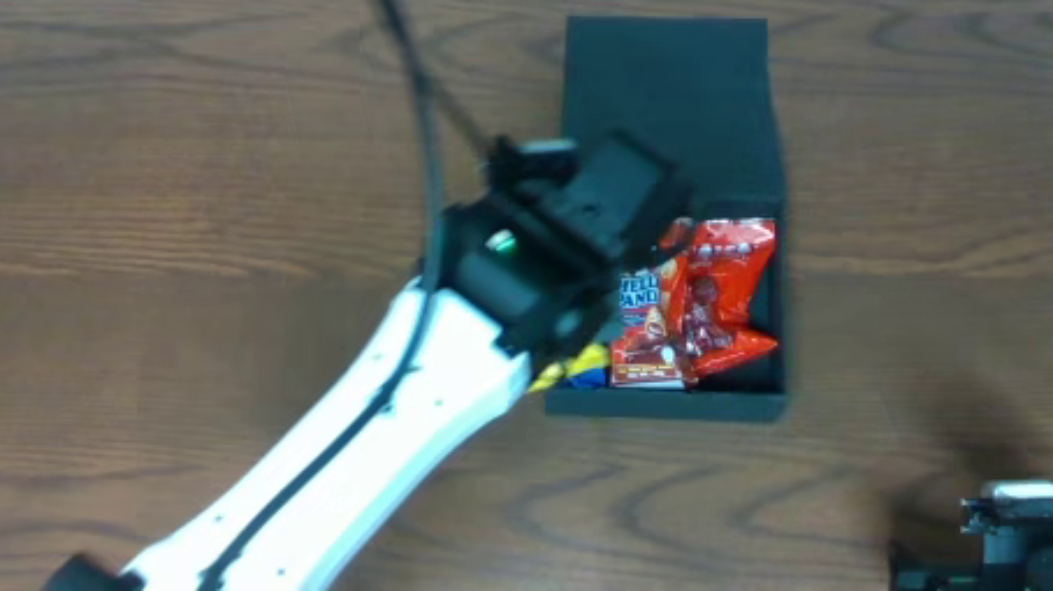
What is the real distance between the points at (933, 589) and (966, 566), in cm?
3.2
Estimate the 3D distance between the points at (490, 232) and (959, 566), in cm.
42.9
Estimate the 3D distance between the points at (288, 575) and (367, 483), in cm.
4.7
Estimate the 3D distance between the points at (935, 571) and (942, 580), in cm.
1.1
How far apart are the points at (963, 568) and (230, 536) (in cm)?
50.0
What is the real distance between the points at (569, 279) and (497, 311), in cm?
3.6
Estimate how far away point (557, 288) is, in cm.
47.2
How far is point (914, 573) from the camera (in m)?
0.717
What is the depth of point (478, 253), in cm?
47.7
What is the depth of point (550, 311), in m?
0.467
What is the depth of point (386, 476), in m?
0.439
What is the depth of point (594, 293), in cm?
49.3
